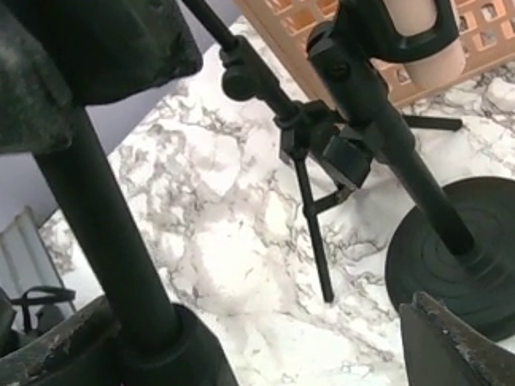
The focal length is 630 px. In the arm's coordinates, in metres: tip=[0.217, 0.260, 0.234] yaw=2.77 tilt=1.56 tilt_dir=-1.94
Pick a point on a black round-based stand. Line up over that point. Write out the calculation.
Black round-based stand: at (499, 286)
Spot straight below the gripper: (272, 308)
Error right in the picture ≈ 0.019 m
Error up in the picture ≈ 0.117 m
Picture right, in the arm's axes = (cos(yaw), sin(yaw)) = (cos(2.77), sin(2.77)) = (-0.932, 0.363)
Picture up, in the arm's axes = (-sin(yaw), cos(yaw)) = (-0.363, -0.932)
Move = error right * picture right + error up * picture up = 0.019 * (-0.932, 0.363) + 0.117 * (-0.363, -0.932) = (-0.060, -0.102) m
New position = tip + move = (0.217, 0.260) + (-0.060, -0.102) = (0.157, 0.158) m
Length of the move = sqrt((-0.060)^2 + (-0.102)^2) = 0.118 m
Lined up to begin with (within 0.02 m)? 0.118 >= 0.02, so no
